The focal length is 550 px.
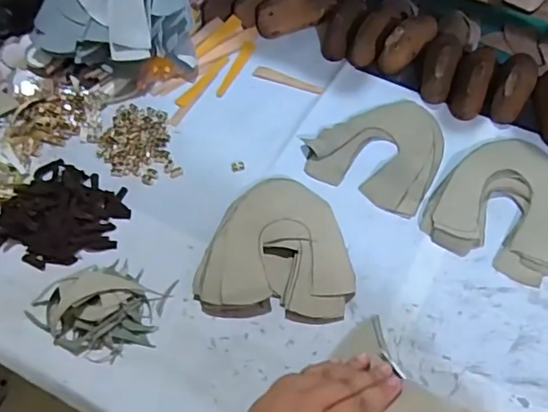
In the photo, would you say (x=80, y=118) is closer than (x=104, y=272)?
No

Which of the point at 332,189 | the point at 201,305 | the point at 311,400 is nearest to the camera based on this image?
the point at 311,400

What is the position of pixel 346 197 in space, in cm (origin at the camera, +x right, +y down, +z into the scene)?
(9.3, -1.1, 69.5)

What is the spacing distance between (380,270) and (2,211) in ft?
1.594

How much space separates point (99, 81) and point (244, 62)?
21.8 centimetres

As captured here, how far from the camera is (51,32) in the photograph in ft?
2.684

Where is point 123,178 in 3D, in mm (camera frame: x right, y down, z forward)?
(-201, -37, 742)

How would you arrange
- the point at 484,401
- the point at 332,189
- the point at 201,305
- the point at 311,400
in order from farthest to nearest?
the point at 332,189 > the point at 201,305 > the point at 484,401 > the point at 311,400

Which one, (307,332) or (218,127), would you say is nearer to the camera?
(307,332)

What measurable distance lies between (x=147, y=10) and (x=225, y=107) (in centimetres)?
17.4

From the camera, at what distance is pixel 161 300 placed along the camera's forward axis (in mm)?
637

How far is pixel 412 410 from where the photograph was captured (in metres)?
0.411

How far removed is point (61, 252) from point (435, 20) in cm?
65.9

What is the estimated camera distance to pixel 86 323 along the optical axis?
605 mm

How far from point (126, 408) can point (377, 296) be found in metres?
0.297

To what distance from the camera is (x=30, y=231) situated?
26.74 inches

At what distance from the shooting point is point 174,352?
60.9 cm

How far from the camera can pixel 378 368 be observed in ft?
1.421

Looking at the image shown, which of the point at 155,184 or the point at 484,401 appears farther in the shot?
the point at 155,184

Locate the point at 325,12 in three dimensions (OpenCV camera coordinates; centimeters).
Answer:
(8.3, -31.0, 87.4)

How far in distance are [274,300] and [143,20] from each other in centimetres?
44.6

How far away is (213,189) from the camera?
72.6 centimetres

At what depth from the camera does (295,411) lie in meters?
0.383
